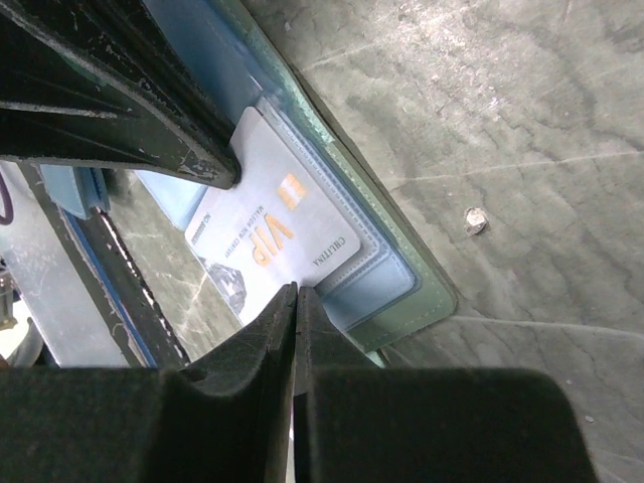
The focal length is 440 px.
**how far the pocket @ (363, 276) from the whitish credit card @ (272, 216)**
approx. 0.038 metres

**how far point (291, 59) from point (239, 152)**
approx. 0.035 metres

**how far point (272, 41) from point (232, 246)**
approx. 0.075 metres

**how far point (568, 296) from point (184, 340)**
approx. 0.228 metres

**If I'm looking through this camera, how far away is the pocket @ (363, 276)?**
approx. 0.134 metres

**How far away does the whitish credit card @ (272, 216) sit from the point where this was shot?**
approx. 0.148 metres

